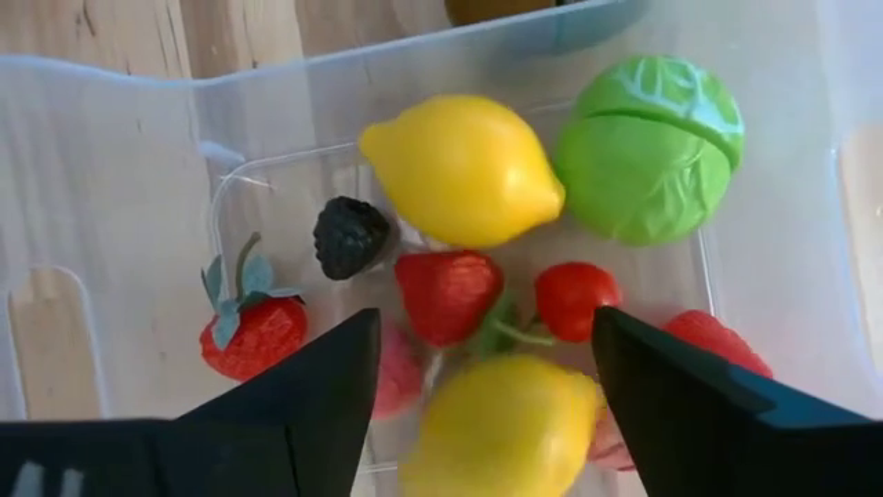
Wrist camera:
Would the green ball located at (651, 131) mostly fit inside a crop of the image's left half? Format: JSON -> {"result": "no"}
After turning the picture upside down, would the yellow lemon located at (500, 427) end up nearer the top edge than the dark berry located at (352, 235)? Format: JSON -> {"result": "yes"}
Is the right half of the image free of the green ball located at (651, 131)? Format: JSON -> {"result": "no"}
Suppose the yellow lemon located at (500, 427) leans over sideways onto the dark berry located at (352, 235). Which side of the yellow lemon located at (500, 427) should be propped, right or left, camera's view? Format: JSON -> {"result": "left"}
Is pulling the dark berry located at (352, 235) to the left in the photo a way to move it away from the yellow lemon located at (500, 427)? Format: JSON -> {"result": "yes"}
